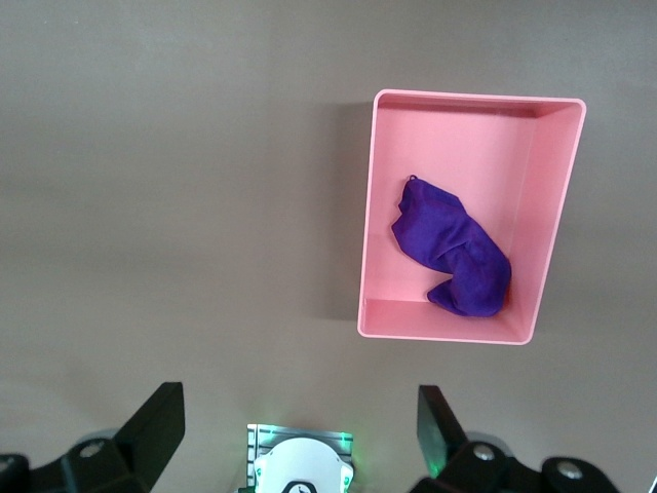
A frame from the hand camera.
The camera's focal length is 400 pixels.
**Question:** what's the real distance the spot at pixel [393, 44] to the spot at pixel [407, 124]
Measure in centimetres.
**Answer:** 10.4 cm

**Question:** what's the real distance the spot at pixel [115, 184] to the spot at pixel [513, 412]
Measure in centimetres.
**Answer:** 77.1 cm

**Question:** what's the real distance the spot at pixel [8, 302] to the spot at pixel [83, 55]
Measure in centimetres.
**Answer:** 43.4 cm

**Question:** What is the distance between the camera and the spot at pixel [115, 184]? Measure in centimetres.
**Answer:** 59.6 cm

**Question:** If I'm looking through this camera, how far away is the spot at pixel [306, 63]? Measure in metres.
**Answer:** 0.531 m

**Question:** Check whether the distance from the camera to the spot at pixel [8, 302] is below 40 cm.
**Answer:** nope

